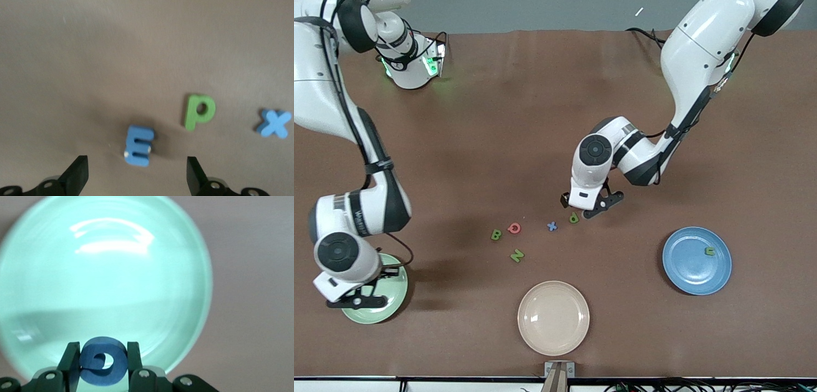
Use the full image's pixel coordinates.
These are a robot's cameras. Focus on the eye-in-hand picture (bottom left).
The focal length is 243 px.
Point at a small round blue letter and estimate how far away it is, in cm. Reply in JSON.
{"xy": [95, 372], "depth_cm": 14.6}
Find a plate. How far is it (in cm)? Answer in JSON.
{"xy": [98, 272], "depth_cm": 22.3}
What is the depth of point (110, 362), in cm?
17.3
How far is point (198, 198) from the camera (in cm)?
25.2
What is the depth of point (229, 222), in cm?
26.7
